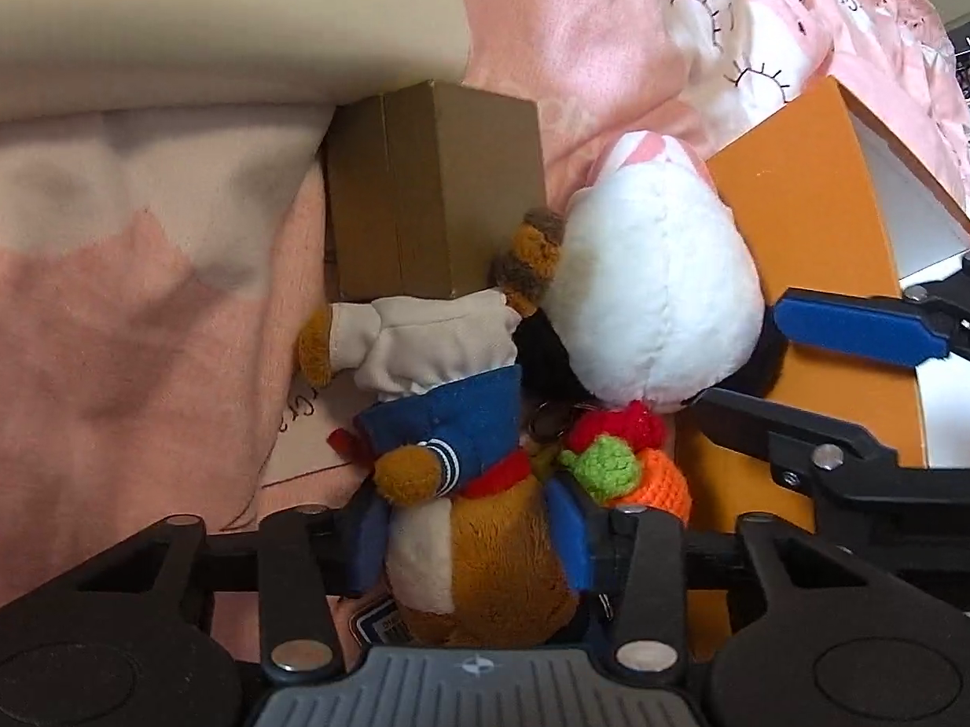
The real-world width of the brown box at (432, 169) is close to 6.7 centimetres.
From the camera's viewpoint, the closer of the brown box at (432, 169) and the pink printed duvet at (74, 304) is the pink printed duvet.
